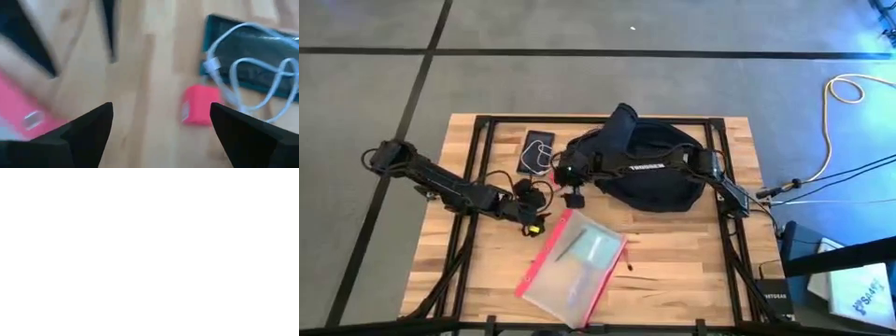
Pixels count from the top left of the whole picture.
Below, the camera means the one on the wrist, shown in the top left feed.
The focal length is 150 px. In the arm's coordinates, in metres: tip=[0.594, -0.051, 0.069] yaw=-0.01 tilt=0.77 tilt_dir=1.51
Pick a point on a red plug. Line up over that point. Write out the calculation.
Red plug: pixel (198, 105)
Spot straight below the gripper: (154, 124)
Error right in the image ≈ 0.045 m
Error up in the image ≈ 0.016 m
Image right, in the arm's axes = (cos(yaw), sin(yaw)) = (cos(-0.01), sin(-0.01)) = (1.000, -0.010)
Image up, in the arm's axes = (-sin(yaw), cos(yaw)) = (0.010, 1.000)
Move = error right × image right + error up × image up = 0.045 × (1.000, -0.010) + 0.016 × (0.010, 1.000) = (0.045, 0.016) m
New position = tip + move = (0.594, -0.051) + (0.045, 0.016) = (0.639, -0.035) m
Length of the move = √(0.045² + 0.016²) = 0.048 m
Lined up already (within 0.02 m)? 0.048 ≥ 0.02, so no
